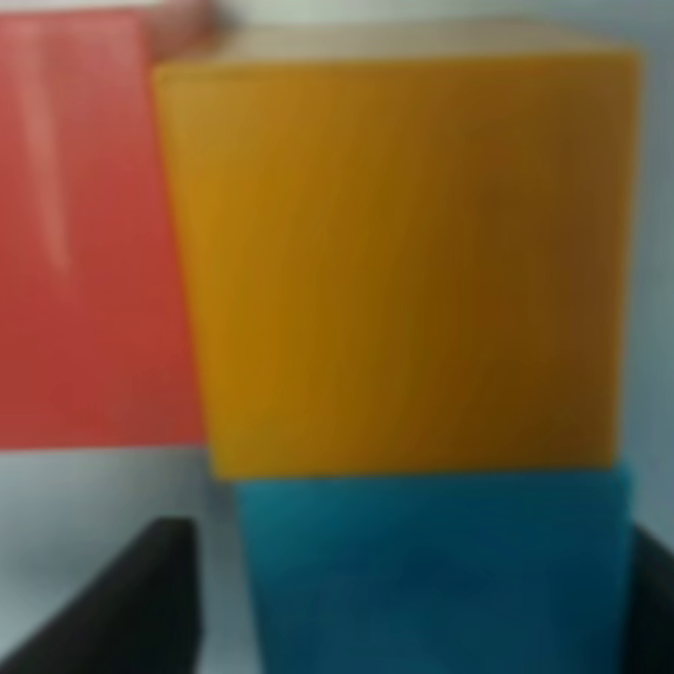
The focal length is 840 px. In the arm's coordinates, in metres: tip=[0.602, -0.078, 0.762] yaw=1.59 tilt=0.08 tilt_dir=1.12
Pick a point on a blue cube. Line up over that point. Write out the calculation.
Blue cube: pixel (434, 567)
Where the gripper would land: (372, 559)
Gap right in the picture ≈ 0.004 m
Gap up in the picture ≈ 0.014 m
Picture right, in the arm's axes = (cos(yaw), sin(yaw)) = (cos(1.59), sin(1.59)) = (-0.019, 1.000)
Picture up, in the arm's axes = (-sin(yaw), cos(yaw)) = (-1.000, -0.019)
Move = gap right × picture right + gap up × picture up = 0.004 × (-0.019, 1.000) + 0.014 × (-1.000, -0.019) = (-0.014, 0.004) m
Goal = tip + move = (0.602, -0.078) + (-0.014, 0.004) = (0.588, -0.074) m
Distance to move = √((-0.014)² + 0.004²) = 0.015 m
Lined up before moving (within 0.02 m)? 0.015 < 0.02, so yes
